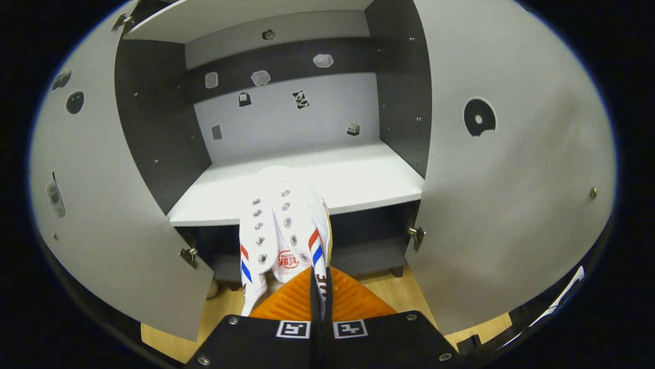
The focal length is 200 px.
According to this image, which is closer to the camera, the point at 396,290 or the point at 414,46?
the point at 414,46

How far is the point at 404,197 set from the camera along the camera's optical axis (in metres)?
0.307

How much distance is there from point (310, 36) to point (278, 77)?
0.157 metres

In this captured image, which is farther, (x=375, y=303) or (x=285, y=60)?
(x=285, y=60)

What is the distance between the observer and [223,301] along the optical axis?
1.369 ft

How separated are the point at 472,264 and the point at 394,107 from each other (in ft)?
1.253

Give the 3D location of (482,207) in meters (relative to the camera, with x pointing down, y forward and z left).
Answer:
(0.031, 0.165, -0.173)

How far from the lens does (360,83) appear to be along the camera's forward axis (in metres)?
0.450

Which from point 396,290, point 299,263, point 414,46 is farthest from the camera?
point 396,290

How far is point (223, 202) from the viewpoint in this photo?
340 millimetres

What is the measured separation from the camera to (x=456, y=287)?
20.6 cm

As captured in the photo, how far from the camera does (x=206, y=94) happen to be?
1.328 ft

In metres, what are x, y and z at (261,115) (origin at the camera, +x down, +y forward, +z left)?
(-0.210, 0.474, 0.176)

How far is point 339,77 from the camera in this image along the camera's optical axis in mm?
436

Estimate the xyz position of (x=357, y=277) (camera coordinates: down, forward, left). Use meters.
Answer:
(0.302, 0.496, -0.087)

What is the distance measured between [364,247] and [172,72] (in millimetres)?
706

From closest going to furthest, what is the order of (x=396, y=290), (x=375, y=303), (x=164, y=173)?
1. (x=375, y=303)
2. (x=164, y=173)
3. (x=396, y=290)

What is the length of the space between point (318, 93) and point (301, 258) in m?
0.459

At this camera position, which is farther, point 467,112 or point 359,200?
point 359,200

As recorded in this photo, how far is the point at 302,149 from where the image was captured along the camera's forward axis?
53.4 centimetres

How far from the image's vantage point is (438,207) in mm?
259

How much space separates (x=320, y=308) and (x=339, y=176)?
1.035ft

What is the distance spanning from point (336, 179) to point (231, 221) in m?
0.213
